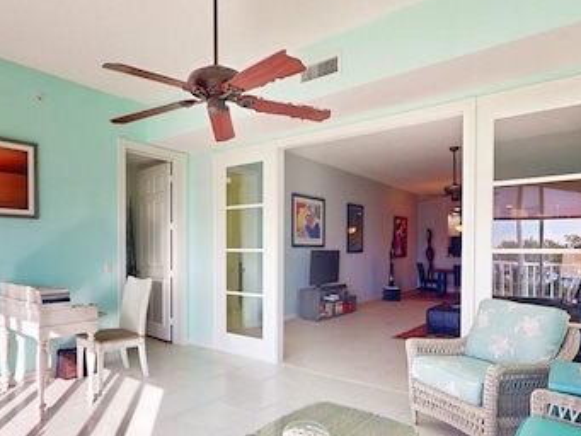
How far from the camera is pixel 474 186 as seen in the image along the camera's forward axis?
3.35 m

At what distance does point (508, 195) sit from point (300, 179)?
161 inches

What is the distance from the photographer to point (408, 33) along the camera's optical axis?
304 centimetres

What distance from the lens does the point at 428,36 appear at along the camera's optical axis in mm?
2956

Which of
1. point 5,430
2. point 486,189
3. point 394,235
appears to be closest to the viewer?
point 5,430

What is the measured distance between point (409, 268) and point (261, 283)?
7.62 m

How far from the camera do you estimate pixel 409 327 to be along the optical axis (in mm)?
6415

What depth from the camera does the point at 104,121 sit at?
4220 millimetres

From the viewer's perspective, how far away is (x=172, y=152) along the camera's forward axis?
16.4 feet

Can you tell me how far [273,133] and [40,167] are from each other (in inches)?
89.1

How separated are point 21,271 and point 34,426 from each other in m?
1.48

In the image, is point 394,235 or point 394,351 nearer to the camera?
point 394,351

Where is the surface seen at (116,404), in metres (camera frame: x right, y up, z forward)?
(-1.32, -1.42, 2.92)

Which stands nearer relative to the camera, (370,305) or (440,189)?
(370,305)

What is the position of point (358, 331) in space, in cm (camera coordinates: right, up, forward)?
(92, -163, 602)

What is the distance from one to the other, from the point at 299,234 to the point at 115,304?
3.52m

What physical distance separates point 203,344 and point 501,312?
10.7 feet

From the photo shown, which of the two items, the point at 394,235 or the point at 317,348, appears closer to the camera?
the point at 317,348

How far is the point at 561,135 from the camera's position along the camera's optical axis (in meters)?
3.20

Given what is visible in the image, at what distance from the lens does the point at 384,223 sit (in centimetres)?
990

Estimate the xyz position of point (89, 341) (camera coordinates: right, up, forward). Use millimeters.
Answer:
(-1643, -1008, 3151)

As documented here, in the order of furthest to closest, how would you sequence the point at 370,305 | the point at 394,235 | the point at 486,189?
the point at 394,235
the point at 370,305
the point at 486,189

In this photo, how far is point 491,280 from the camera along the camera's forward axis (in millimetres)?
3285
